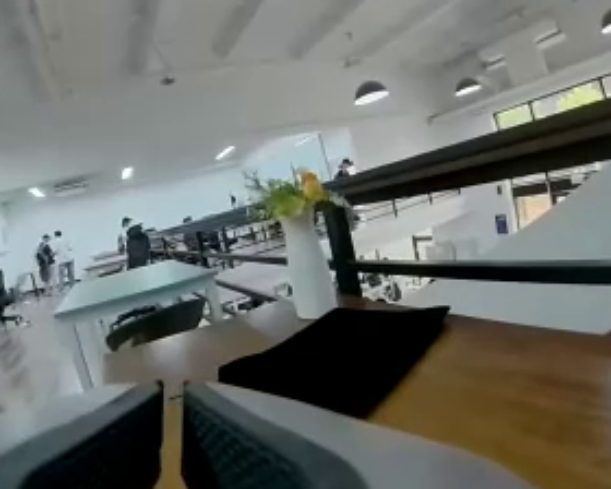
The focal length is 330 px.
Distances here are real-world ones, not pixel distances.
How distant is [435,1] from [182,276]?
219.85 inches

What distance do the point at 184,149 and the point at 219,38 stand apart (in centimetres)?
177.5

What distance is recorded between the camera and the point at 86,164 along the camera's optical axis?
3.922 m

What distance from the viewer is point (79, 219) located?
13.997ft

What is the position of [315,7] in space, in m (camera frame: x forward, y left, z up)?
(4.258, -0.364, 3.329)

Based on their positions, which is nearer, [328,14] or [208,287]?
[208,287]

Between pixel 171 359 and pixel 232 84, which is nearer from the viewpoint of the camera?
pixel 171 359

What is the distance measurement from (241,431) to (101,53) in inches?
199.13

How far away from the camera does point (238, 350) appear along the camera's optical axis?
2.231 feet

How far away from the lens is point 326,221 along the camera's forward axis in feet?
3.600

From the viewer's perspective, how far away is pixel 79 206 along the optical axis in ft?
13.912

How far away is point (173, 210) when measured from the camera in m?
4.872

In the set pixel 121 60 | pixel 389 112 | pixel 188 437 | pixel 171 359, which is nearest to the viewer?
pixel 188 437

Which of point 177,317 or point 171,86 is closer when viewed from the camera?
point 177,317

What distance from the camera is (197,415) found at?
9.1 cm

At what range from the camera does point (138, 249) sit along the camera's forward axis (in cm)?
367.8

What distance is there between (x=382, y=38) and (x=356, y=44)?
17.87 inches

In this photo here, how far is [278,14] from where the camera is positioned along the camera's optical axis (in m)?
4.115

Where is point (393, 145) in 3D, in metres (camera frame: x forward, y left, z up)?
(6.234, -1.677, 1.774)

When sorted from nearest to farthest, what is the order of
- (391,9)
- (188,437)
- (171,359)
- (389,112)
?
1. (188,437)
2. (171,359)
3. (391,9)
4. (389,112)

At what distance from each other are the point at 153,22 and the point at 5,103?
262.6 centimetres

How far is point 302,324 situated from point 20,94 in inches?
208.63

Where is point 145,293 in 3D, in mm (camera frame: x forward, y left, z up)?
(1569, 812, -271)
